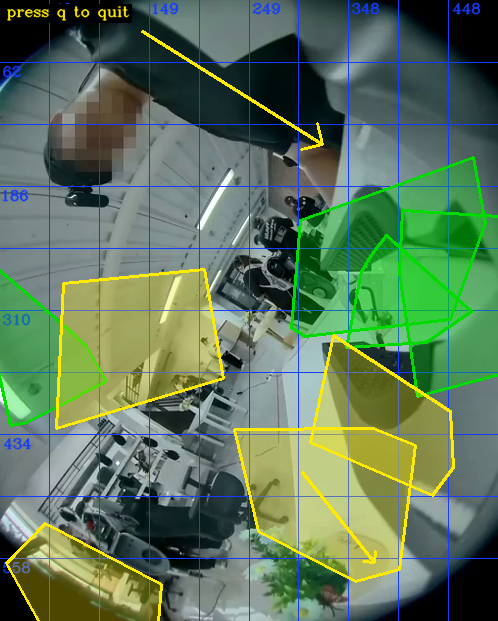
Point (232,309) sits 4.42 meters from the camera.
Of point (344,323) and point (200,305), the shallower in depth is point (344,323).
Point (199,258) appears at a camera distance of 3.77 meters.
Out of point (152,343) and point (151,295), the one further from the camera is point (152,343).
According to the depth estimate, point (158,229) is 1.92 meters from the camera.
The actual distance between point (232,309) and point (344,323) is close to 4.05 meters.
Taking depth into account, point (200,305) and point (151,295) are 1.68 meters apart.
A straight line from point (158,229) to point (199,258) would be 1.85 meters long.
